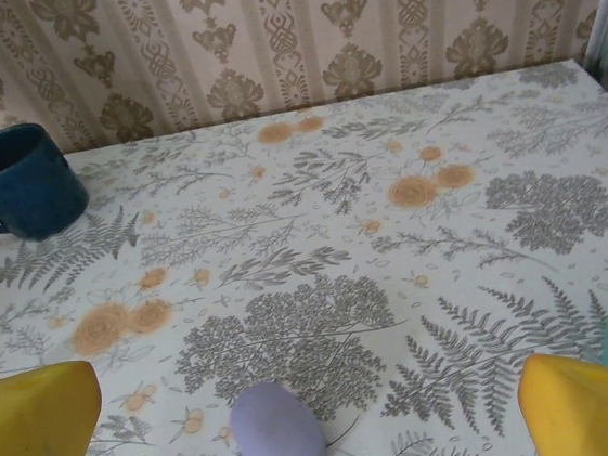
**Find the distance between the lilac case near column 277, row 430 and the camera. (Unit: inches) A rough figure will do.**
9 inches.

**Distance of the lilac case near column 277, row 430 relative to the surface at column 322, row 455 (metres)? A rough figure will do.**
0.03 metres.

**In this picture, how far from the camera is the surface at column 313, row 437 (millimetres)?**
228 millimetres.

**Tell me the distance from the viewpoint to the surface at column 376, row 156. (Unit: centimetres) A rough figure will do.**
41 centimetres.

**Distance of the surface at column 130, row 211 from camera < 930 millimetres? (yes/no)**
Yes.

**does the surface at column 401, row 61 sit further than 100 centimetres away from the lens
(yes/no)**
No.

